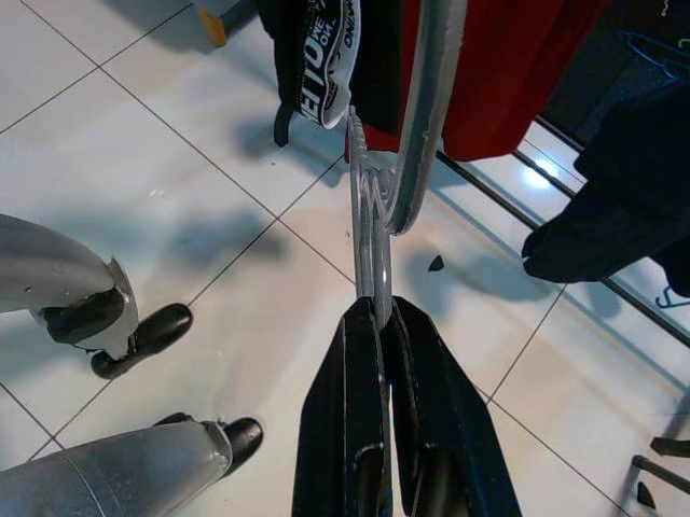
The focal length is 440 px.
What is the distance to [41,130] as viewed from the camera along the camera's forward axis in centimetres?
85.2

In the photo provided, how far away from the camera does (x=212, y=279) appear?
794 mm

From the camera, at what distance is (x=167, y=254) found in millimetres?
799

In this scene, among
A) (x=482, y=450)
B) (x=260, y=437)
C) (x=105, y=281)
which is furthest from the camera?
(x=260, y=437)

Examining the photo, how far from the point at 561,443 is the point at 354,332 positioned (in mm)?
884

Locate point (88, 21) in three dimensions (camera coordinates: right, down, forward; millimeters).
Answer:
(-548, -496, 940)

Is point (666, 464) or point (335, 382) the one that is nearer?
point (335, 382)

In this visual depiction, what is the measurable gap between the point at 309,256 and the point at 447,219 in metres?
0.303

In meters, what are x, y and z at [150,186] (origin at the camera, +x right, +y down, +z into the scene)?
(-0.373, -0.125, 0.841)

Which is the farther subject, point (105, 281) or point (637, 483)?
point (637, 483)

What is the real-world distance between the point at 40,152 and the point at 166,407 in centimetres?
54.9

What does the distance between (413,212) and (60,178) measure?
3.072 feet

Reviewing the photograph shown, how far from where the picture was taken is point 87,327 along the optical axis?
446mm

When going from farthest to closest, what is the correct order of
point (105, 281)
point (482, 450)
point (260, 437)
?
point (260, 437) > point (105, 281) > point (482, 450)

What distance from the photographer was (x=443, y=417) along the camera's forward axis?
0.069 metres

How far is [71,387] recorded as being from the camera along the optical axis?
2.286 ft

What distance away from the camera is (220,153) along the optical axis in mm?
880

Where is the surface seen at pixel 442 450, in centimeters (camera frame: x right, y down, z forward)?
(1.5, 3.0, 6.5)

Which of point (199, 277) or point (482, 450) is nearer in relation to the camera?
point (482, 450)

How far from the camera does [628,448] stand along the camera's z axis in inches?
32.28

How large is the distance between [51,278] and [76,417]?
429 millimetres

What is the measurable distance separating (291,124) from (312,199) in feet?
0.572

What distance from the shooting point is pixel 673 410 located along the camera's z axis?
33.96 inches
